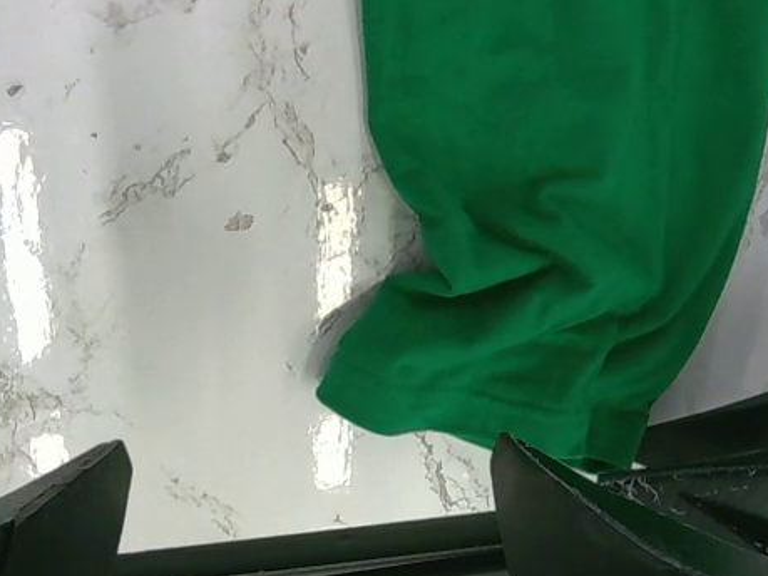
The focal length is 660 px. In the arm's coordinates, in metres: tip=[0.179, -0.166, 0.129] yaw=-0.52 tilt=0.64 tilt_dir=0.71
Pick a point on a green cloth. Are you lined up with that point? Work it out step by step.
Green cloth: at (569, 121)
Spot straight below the gripper: (237, 340)
Error right in the picture ~ 0.127 m
Error up in the picture ~ 0.083 m
Picture right, in the arm's axes = (cos(yaw), sin(yaw)) = (cos(-0.52), sin(-0.52)) = (0.868, -0.497)
Picture up, in the arm's axes = (-sin(yaw), cos(yaw)) = (0.497, 0.868)
Move = error right * picture right + error up * picture up = 0.127 * (0.868, -0.497) + 0.083 * (0.497, 0.868) = (0.151, 0.009) m
Goal = tip + move = (0.179, -0.166) + (0.151, 0.009) = (0.330, -0.157) m
Distance to move = sqrt(0.151**2 + 0.009**2) = 0.151 m
Lined up (within 0.02 m)? 0.151 >= 0.02, so no
